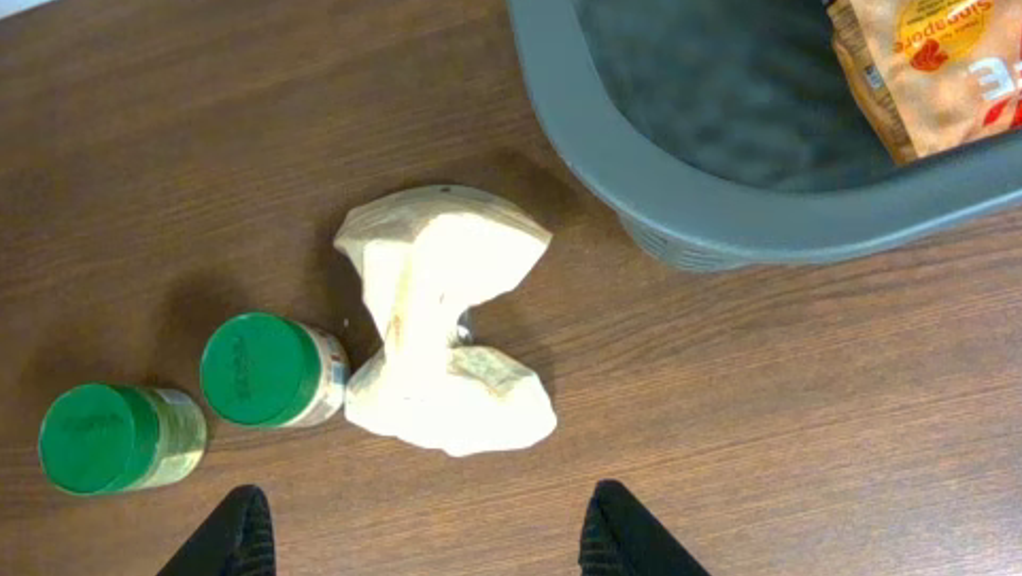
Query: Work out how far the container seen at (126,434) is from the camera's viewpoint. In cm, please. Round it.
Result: Roughly 40 cm from the viewpoint.
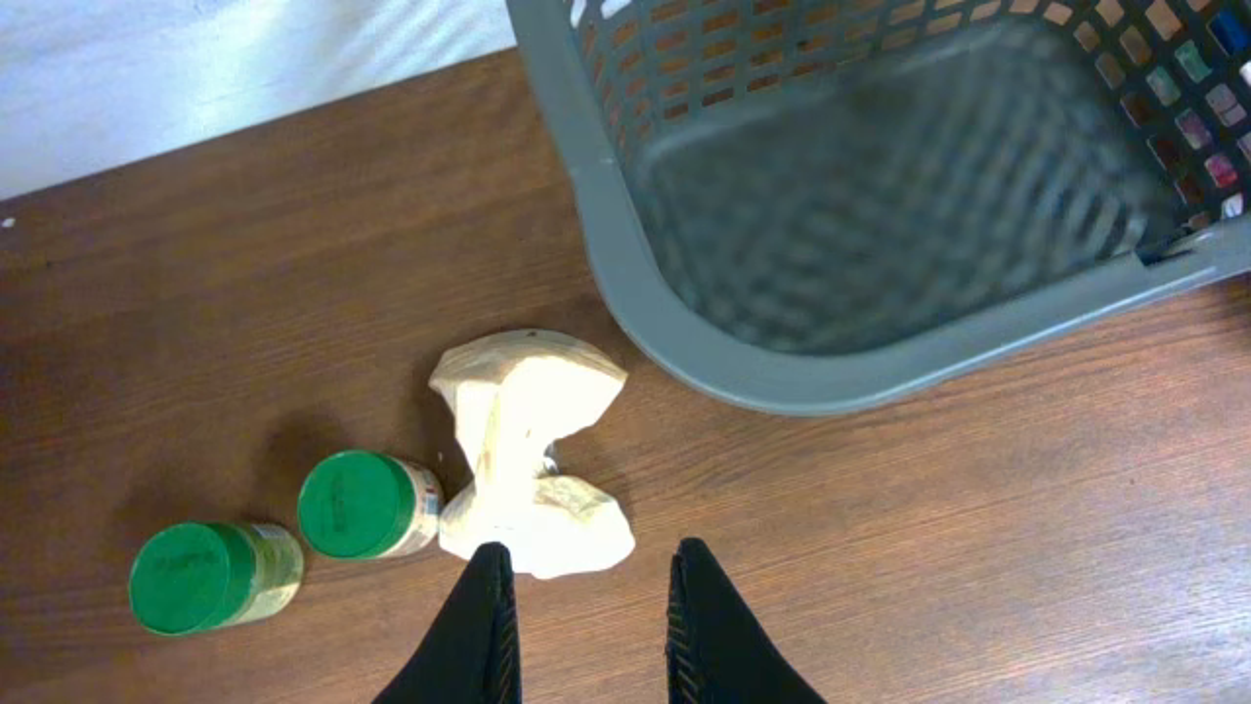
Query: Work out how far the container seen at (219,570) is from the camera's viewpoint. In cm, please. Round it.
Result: Roughly 38 cm from the viewpoint.
